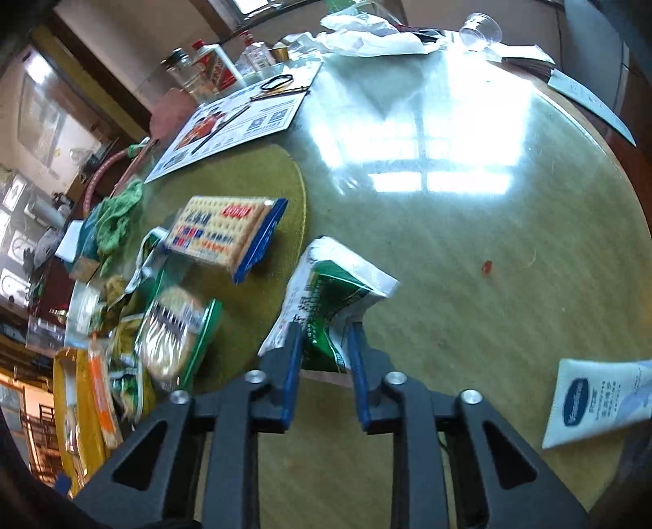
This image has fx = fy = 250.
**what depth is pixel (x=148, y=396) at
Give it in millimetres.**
138

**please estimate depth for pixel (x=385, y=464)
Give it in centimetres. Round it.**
11

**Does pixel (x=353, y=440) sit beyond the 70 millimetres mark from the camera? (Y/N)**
Y

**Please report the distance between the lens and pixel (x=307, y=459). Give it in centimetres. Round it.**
13

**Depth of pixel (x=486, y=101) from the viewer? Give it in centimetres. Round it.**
18

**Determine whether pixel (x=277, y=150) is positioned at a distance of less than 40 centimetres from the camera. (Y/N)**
Y

